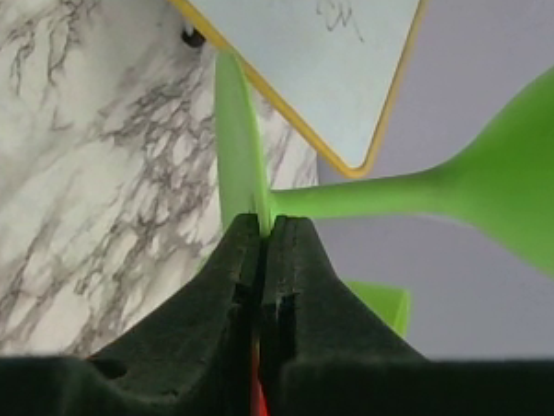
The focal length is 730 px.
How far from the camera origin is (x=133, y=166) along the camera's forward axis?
1.502ft

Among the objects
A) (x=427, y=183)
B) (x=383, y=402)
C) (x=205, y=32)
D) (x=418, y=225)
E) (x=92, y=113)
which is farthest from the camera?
(x=418, y=225)

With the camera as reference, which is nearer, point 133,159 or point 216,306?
point 216,306

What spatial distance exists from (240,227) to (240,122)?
3.9cm

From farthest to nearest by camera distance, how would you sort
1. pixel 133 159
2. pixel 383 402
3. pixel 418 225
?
pixel 418 225
pixel 133 159
pixel 383 402

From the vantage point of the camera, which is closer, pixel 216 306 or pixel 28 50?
pixel 216 306

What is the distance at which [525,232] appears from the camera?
0.170m

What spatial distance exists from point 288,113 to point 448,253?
575 millimetres

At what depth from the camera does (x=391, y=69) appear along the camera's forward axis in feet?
1.591

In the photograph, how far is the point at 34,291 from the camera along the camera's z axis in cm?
38.6

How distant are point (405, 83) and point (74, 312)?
513 millimetres

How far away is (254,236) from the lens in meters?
0.129

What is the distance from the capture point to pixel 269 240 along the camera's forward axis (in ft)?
0.419

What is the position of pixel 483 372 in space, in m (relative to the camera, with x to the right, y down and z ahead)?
(0.010, 0.008, 0.035)

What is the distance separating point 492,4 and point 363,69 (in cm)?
32.0

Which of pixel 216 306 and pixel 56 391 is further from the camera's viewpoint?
pixel 216 306

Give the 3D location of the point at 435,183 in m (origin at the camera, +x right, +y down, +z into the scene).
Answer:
(0.038, -0.006, 0.175)

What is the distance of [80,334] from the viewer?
442 millimetres

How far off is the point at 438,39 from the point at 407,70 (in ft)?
0.185

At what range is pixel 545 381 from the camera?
34 mm

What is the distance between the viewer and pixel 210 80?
1.777ft

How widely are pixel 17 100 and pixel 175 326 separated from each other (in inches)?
10.97

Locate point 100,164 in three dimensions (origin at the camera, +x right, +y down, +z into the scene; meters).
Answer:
(-0.102, -0.025, 0.422)
